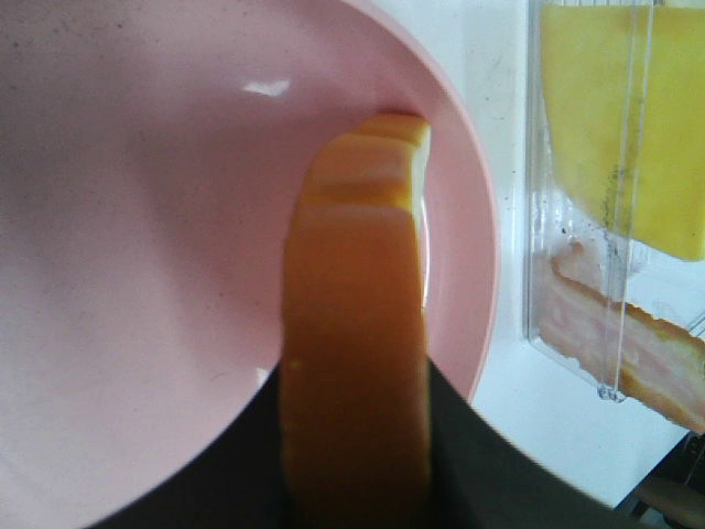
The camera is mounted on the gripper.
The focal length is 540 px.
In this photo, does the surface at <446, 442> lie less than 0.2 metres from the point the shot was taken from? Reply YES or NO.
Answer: YES
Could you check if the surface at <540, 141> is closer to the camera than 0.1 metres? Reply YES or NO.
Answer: NO
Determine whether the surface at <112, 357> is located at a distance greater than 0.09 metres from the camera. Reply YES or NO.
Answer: YES
